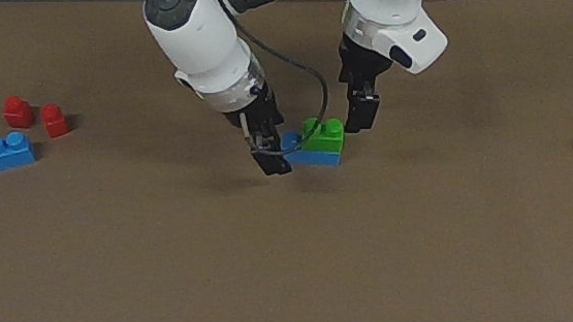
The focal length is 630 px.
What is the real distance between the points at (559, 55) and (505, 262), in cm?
44.4
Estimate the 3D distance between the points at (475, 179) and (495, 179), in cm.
3.2
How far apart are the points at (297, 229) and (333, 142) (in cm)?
14.3
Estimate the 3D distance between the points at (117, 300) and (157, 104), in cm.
34.6
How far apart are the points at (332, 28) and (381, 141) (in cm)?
27.0
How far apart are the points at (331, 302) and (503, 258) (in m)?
0.267
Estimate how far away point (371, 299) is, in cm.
89.8
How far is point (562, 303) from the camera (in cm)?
89.6
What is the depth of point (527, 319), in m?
0.884
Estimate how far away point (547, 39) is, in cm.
118.7
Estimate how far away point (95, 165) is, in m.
1.019
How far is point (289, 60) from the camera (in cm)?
115.0
